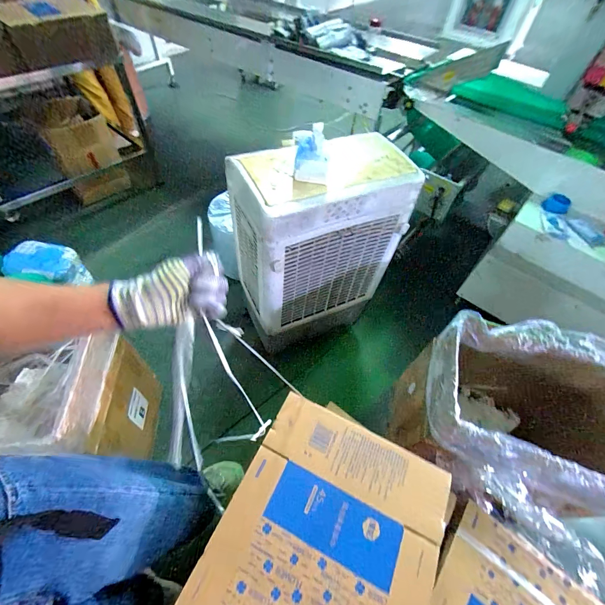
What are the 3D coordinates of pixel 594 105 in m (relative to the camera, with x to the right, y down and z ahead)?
(1.199, -0.806, 1.267)

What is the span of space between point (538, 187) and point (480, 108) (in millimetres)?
499

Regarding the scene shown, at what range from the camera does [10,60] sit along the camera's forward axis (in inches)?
74.05

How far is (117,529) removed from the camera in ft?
1.665

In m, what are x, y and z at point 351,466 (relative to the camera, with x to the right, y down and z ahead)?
(0.104, 0.350, 0.660)

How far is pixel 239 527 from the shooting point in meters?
0.581

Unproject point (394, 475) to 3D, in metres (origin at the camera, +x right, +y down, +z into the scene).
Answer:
(0.193, 0.365, 0.651)

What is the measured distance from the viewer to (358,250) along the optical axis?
3.729ft

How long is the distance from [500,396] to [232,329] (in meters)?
1.277

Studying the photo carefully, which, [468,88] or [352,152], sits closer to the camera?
[352,152]

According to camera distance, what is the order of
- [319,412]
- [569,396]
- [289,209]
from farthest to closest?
[569,396]
[289,209]
[319,412]

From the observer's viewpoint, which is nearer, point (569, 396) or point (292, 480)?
point (292, 480)

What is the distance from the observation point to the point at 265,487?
0.627 m

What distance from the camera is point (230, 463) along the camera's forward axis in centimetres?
119.8

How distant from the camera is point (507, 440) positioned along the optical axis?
75.4cm

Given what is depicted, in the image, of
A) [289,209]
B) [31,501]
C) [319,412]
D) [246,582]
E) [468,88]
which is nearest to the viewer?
[31,501]

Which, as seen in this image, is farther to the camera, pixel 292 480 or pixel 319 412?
pixel 319 412

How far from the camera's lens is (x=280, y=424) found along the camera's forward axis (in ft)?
2.302

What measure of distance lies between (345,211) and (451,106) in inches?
45.99

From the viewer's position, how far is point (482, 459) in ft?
2.662

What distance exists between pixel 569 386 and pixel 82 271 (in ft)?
7.730

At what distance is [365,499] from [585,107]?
171.3cm

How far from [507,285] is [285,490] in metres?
1.466
